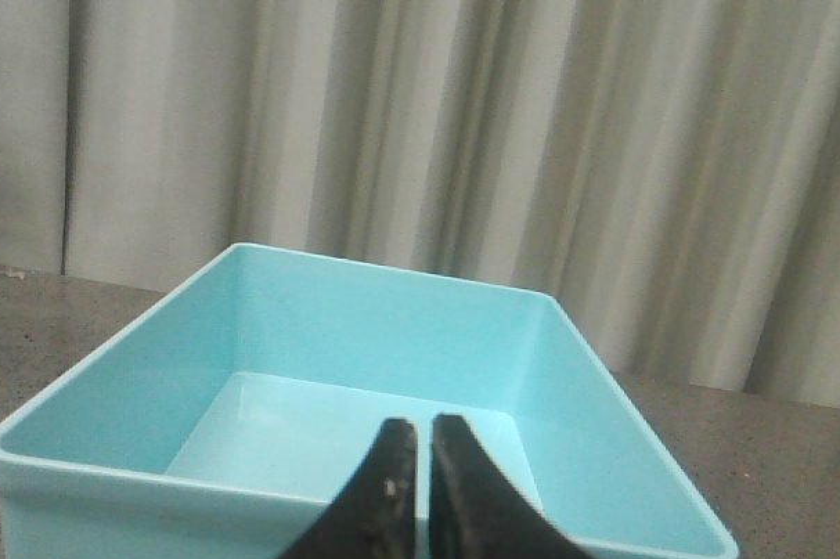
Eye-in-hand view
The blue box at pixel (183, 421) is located 320 mm from the end effector's fingertips.
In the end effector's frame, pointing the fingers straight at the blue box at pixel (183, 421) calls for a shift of 136 mm left and 133 mm down.
